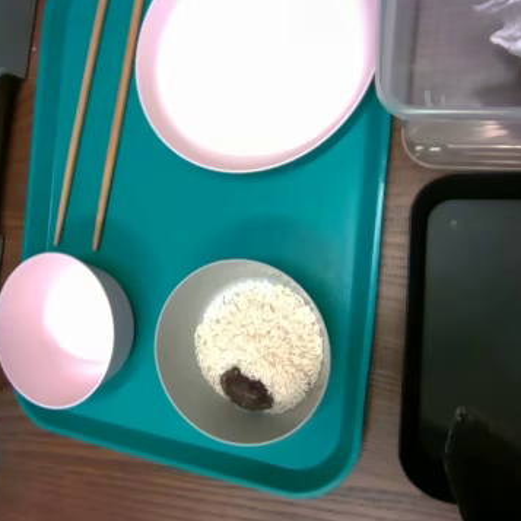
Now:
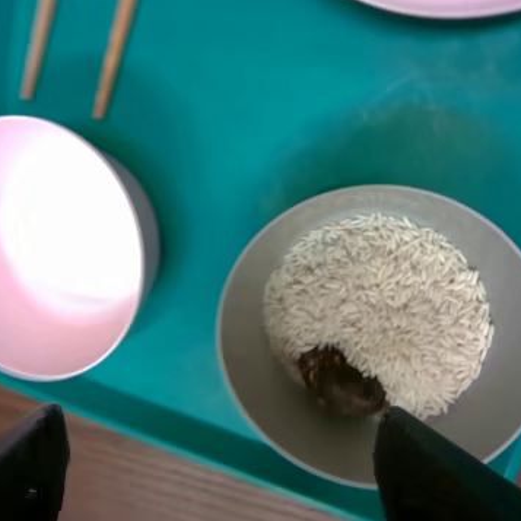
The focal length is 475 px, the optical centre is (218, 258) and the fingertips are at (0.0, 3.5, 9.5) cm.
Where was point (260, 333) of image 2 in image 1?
[195, 366]
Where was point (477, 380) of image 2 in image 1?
[320, 373]
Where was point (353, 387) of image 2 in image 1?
[243, 386]
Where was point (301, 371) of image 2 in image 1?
[221, 386]
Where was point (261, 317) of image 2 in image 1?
[194, 355]
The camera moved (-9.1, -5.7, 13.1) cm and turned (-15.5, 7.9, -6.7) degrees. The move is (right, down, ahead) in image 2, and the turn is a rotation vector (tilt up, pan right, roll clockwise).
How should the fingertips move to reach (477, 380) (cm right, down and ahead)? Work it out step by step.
Same point in image 1: (320, 373)
Lens distortion: small
With the camera's turn undone = (320, 373) rotated by (15.5, -7.9, 6.7) degrees = (245, 248)
Shift in x = 245 − 477 = -232 px
Pixels from centre = 245 − 218 = 27 px
Depth = (focal length × move right − pixels from centre × move ahead) ÷ shift = (475 × (-9.1) − 27 × 13.1) ÷ (-232) = (-4322.5 − 353.7) ÷ (-232) = -4676.2 ÷ (-232) = 20.2 cm
Right of the camera = (x − centre x) × depth ÷ focal length = (477 − 218) × 20.2 ÷ 475 = 11.0 cm
Down from the camera = (y − centre y) × depth ÷ focal length = (380 − 258) × 20.2 ÷ 475 = 5.2 cm
Offset = (right, down, depth) − fingertips = (11.0, 5.2, 20.2) − (0.0, 3.5, 9.5) = (11.0, 1.7, 10.7) cm
Between the fingers? no
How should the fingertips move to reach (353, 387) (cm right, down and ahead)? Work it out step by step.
Same point in image 1: (243, 386)
Lens distortion: small
With the camera's turn undone = (243, 386) rotated by (15.5, -7.9, 6.7) degrees = (170, 253)
Shift in x = 170 − 353 = -183 px
Pixels from centre = 170 − 218 = -48 px
Depth = (focal length × move right − pixels from centre × move ahead) ÷ shift = (475 × (-9.1) − (-48) × 13.1) ÷ (-183) = (-4322.5 − (-628.8)) ÷ (-183) = -3693.7 ÷ (-183) = 20.2 cm
Right of the camera = (x − centre x) × depth ÷ focal length = (353 − 218) × 20.2 ÷ 475 = 5.7 cm
Down from the camera = (y − centre y) × depth ÷ focal length = (387 − 258) × 20.2 ÷ 475 = 5.5 cm
Offset = (right, down, depth) − fingertips = (5.7, 5.5, 20.2) − (0.0, 3.5, 9.5) = (5.7, 2.0, 10.7) cm
Between the fingers? no
